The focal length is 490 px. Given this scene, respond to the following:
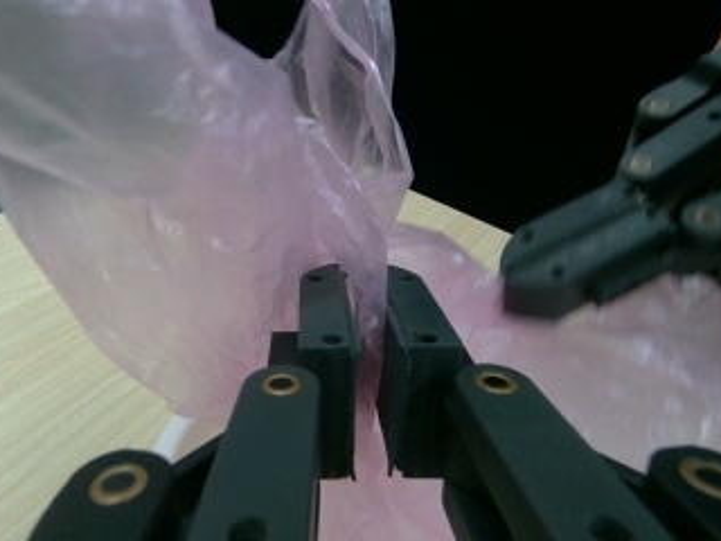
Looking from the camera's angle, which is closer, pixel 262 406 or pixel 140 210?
pixel 262 406

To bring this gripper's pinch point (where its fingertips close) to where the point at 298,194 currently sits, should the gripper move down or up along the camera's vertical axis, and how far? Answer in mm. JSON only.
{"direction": "up", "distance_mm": 27}

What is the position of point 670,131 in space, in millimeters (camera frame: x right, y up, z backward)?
(84, 38, -141)

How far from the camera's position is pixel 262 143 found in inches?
4.79

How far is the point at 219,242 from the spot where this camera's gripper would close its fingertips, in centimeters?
4.5

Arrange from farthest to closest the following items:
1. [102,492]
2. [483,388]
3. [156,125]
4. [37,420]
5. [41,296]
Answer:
[41,296]
[37,420]
[156,125]
[483,388]
[102,492]

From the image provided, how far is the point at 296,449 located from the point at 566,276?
9.1 cm

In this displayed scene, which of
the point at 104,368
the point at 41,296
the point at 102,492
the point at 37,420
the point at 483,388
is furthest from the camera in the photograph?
the point at 41,296

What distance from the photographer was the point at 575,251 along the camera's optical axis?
12.7cm

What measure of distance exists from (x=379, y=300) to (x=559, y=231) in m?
0.06

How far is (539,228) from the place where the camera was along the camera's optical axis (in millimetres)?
132

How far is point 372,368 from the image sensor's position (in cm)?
9.7

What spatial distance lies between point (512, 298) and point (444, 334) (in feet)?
0.18

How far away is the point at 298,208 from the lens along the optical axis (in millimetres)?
127

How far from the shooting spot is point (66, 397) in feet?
0.93

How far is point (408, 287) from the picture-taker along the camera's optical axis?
0.11 metres

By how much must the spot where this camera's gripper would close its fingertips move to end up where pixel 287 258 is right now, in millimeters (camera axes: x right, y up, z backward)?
(-19, 11, -18)

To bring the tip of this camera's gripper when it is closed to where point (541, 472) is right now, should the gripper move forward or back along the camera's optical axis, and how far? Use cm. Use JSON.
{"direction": "back", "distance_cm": 5.8}

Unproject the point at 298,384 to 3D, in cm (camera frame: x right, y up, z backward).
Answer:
(-0.9, -1.6, -7.0)

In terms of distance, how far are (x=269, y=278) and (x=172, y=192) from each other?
0.113 ft

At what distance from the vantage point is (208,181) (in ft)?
0.40

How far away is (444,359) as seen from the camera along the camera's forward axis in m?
0.08

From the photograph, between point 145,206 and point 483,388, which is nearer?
point 483,388

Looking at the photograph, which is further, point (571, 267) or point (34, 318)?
point (34, 318)

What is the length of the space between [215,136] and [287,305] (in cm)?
4.9

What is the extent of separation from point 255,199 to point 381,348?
2.15 inches

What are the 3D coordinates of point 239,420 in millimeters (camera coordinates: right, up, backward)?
(-16, -20, -63)
